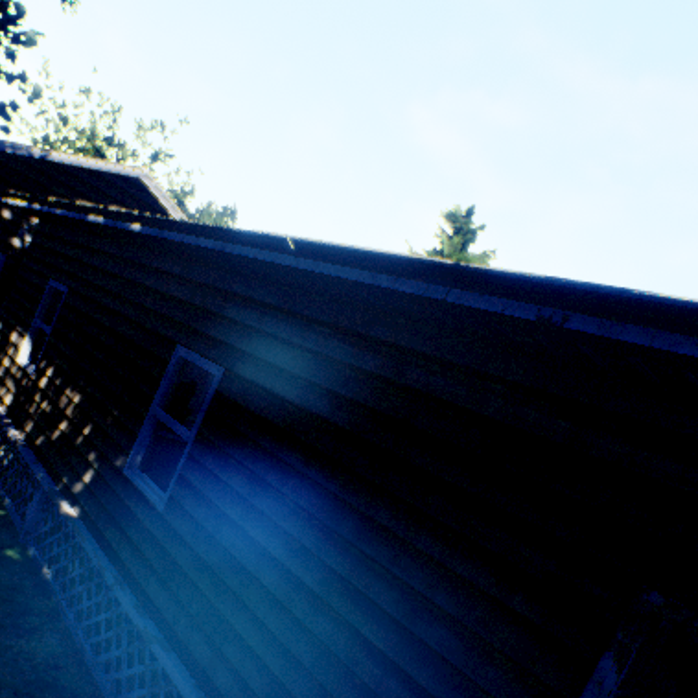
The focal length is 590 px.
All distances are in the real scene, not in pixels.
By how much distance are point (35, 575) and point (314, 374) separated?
16.6 feet

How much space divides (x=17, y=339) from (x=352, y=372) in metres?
8.30

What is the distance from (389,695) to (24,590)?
5.23m

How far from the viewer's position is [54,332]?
30.0ft

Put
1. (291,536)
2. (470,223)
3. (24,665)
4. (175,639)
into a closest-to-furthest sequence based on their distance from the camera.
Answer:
1. (291,536)
2. (175,639)
3. (24,665)
4. (470,223)

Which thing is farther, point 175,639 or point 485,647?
point 175,639

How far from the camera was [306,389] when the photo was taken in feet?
16.2

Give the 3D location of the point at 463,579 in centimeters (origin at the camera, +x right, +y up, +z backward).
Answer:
(68, -138, -350)

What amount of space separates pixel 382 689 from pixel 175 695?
2320 millimetres

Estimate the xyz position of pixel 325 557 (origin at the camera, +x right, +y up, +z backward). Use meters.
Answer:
(-0.17, -1.53, -4.18)

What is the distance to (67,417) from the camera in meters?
7.82

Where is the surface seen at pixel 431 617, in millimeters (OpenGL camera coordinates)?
(507, -1645, -3526)

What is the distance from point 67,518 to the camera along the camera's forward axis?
21.9 feet

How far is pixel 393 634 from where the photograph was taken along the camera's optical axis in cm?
363

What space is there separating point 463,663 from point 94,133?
66.0 m

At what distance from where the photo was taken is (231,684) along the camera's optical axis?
429 cm

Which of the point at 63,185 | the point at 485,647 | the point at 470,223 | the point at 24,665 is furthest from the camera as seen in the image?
the point at 470,223

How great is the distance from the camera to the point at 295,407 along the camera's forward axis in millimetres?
4933

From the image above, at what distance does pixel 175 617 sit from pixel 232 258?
3.25 meters

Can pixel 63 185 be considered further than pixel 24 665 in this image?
Yes

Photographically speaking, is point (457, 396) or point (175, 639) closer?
point (457, 396)

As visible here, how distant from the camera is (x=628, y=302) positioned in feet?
7.11

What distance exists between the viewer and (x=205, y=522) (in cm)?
516
